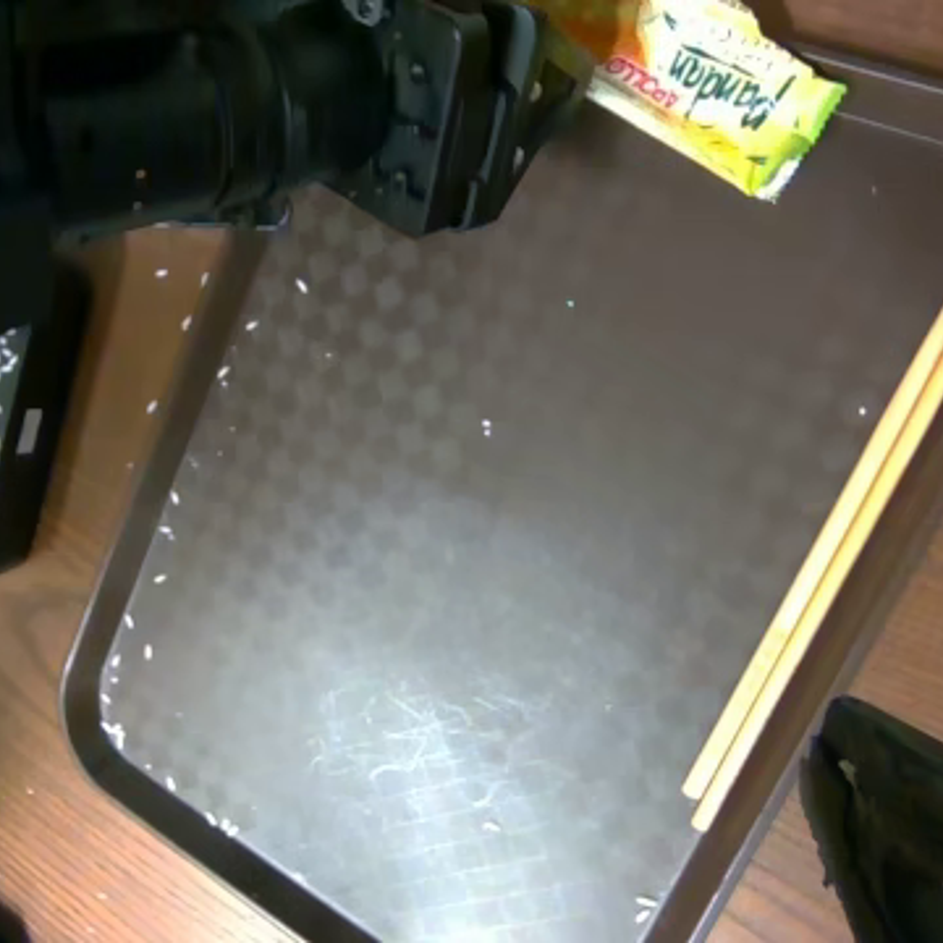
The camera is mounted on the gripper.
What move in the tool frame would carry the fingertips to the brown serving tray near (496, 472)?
4.9 centimeters to the right, 7.7 centimeters down and 24.9 centimeters forward

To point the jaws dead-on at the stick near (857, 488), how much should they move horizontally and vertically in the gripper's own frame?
17.2 centimeters to the right and 6.2 centimeters down

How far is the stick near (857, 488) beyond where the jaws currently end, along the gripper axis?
20.3 centimeters

